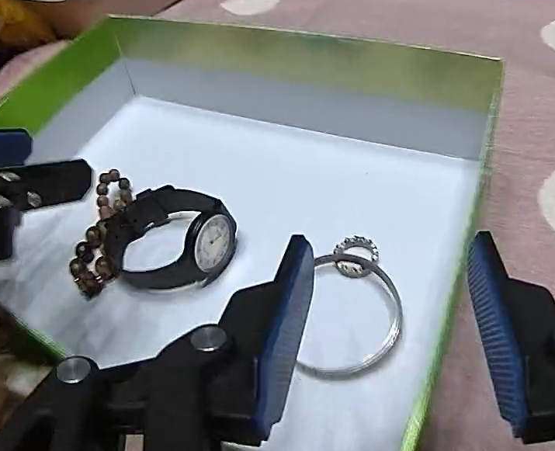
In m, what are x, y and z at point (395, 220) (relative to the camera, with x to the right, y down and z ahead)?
(0.062, -0.002, 0.247)

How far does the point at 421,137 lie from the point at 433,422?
0.16 metres

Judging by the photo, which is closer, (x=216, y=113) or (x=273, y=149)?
(x=273, y=149)

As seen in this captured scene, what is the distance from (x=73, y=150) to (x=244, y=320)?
0.28 meters

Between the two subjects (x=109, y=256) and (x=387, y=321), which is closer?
(x=387, y=321)

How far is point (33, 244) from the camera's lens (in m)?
0.28

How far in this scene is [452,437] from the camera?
17.3 cm

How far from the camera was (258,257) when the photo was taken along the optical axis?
248mm

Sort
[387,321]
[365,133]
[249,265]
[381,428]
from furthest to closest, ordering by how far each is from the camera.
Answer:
[365,133] > [249,265] > [387,321] > [381,428]

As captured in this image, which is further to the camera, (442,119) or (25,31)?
(25,31)

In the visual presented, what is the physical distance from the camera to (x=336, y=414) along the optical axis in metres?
0.19

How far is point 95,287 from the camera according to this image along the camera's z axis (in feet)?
0.81

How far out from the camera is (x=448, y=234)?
0.768 ft

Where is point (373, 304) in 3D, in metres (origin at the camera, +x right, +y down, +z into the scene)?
(0.043, 0.037, 0.218)

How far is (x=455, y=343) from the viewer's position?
199mm

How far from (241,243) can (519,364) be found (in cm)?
19.3

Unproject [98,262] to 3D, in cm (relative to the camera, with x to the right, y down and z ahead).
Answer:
(-9.9, 2.4, 25.1)

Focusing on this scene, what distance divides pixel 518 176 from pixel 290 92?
0.484ft

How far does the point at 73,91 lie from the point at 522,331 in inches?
12.46

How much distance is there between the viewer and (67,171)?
18.9 centimetres

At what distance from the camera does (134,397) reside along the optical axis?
8.1cm

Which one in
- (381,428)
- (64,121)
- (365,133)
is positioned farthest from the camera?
(64,121)

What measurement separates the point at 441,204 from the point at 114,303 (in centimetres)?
18.3
